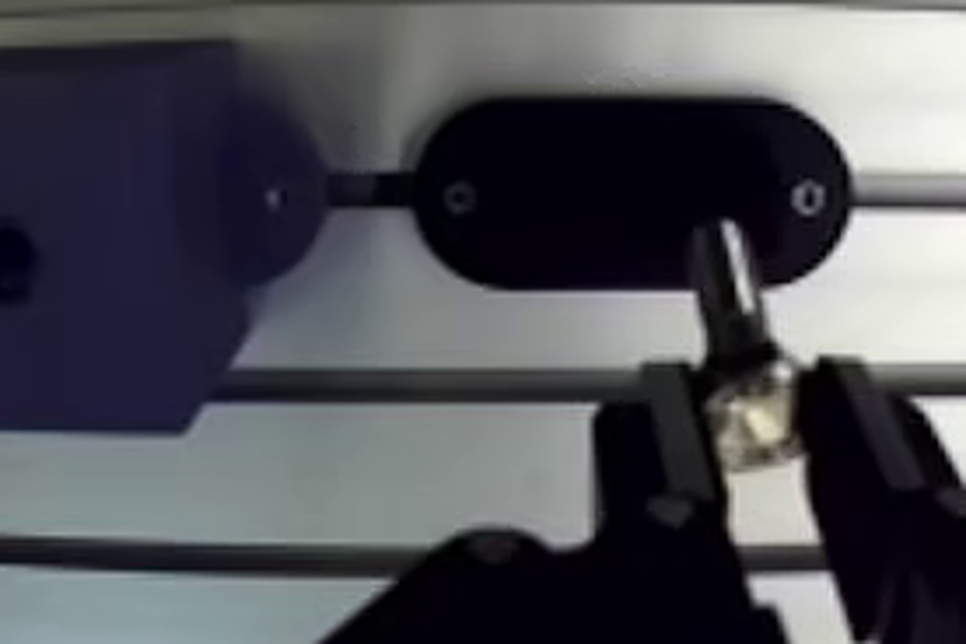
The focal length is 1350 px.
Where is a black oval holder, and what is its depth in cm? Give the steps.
Pixel: (628, 190)
Edge pixels: (376, 192), (855, 192)
Span in pixels = 855 − 376 = 479 px
Physical span ≈ 11.7 cm
Distance from the camera = focal length × physical span / span in pixels = 1350 × 11.7 / 479 = 33.0 cm
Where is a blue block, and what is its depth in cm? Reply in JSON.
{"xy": [57, 239], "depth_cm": 25.6}
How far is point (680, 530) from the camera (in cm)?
13.2
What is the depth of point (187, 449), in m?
0.343
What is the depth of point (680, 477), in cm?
14.6
